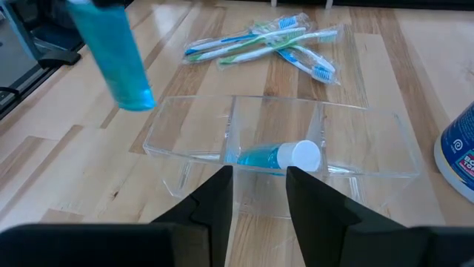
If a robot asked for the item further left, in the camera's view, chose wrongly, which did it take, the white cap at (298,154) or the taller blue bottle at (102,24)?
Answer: The white cap.
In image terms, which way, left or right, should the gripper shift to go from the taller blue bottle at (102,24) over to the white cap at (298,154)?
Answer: Right.
